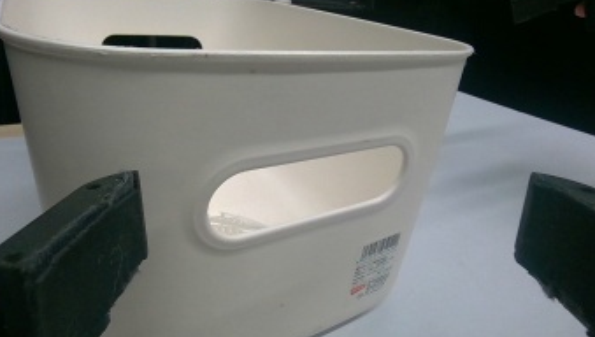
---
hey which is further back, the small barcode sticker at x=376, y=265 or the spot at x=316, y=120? small barcode sticker at x=376, y=265
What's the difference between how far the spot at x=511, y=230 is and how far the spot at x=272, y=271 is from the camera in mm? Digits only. 154
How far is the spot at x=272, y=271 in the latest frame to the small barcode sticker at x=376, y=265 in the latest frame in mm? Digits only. 67
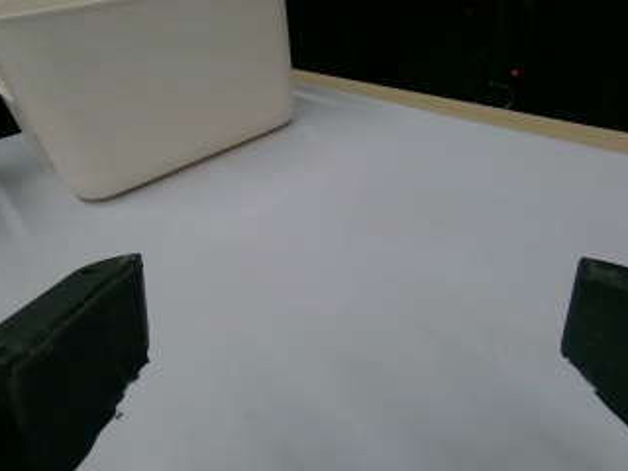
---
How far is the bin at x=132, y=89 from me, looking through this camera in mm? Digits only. 333
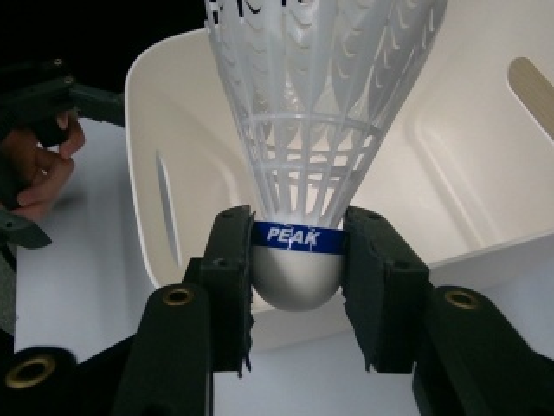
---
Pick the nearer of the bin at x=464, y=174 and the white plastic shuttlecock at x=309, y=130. white plastic shuttlecock
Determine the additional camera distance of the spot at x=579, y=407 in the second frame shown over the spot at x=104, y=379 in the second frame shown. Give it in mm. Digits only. 105
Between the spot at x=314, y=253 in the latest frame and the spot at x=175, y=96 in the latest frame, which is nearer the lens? spot at x=314, y=253 in the latest frame
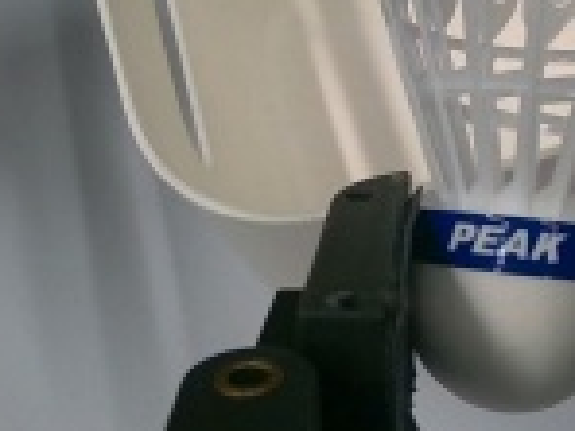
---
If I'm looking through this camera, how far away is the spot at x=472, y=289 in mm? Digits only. 80
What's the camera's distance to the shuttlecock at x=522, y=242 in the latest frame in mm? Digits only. 78
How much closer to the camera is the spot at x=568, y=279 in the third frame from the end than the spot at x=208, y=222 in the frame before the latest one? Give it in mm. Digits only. 79
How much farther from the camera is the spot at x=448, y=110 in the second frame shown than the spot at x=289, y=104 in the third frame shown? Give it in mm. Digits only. 437
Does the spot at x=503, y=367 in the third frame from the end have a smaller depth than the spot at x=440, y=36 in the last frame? no
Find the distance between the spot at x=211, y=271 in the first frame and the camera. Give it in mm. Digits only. 136
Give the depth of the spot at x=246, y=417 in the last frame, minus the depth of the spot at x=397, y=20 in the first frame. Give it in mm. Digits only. -1594
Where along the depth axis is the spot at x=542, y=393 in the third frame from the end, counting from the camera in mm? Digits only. 185
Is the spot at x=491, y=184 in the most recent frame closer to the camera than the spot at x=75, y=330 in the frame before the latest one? yes
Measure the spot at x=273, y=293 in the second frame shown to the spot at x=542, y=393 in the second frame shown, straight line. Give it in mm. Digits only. 146
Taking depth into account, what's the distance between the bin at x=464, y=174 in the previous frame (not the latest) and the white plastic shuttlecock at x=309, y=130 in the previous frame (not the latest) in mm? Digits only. 305
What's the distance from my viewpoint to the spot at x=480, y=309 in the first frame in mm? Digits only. 225
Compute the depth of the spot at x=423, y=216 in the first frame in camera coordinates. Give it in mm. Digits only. 313
